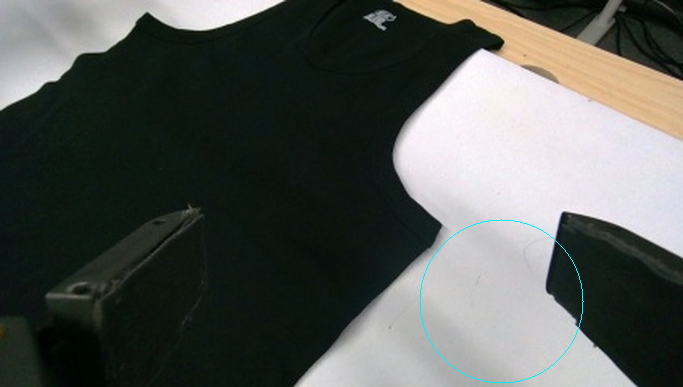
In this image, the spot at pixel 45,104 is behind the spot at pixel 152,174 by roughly 5.3 centimeters.
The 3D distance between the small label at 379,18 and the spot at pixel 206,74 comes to 17.8 centimeters.
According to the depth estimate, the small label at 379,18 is 35.1 centimeters from the camera.
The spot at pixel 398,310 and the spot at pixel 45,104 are 35.9 centimeters apart.
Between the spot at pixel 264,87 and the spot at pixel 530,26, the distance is 28.7 centimeters.
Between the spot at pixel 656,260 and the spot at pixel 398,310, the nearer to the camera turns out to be the spot at pixel 656,260.
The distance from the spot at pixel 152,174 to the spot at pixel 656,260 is 28.7 centimeters.
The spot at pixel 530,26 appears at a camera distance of 36.9 centimeters.
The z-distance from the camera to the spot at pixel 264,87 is 30.7 centimeters.
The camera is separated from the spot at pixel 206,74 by 32.1 centimeters.
